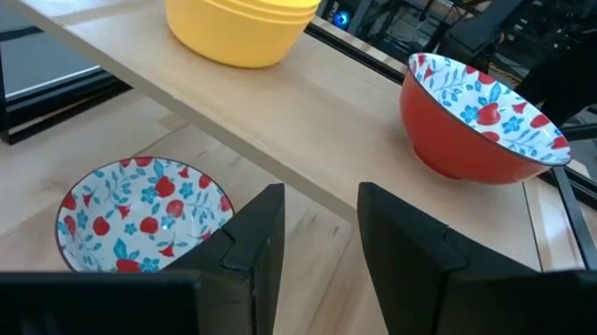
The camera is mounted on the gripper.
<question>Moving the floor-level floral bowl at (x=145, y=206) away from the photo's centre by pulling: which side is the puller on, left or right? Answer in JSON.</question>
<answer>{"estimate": "left"}</answer>
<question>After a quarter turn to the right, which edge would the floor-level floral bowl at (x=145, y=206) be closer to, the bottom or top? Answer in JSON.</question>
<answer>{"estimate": "top"}</answer>
